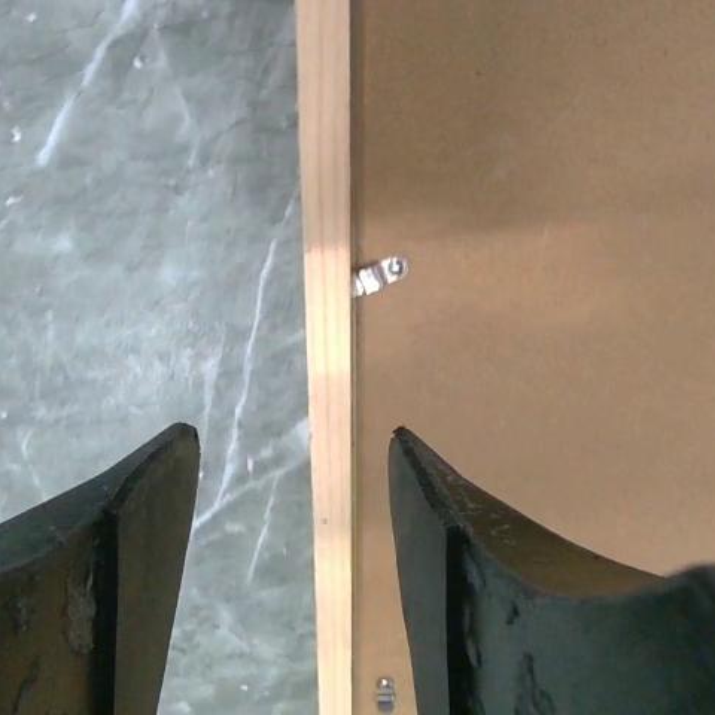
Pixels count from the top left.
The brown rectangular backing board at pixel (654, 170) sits 143 mm from the gripper's fingertips.
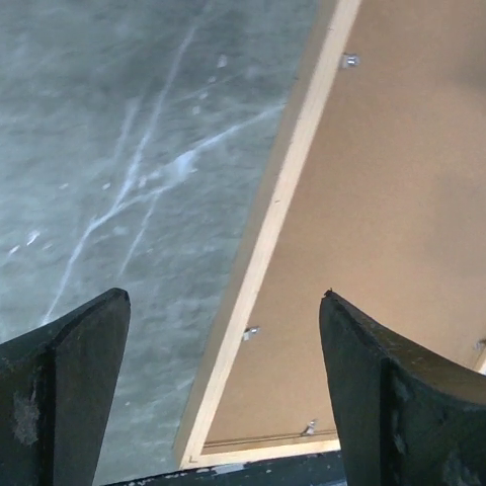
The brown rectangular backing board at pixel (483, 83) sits 292 mm from the gripper's fingertips.
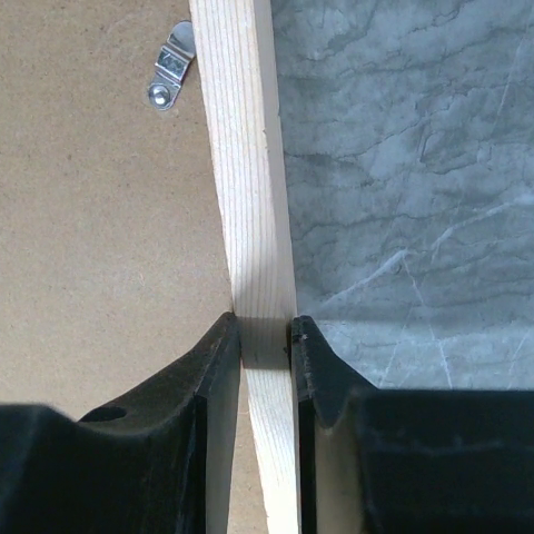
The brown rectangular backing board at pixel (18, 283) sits 87 mm from the gripper's fingertips.
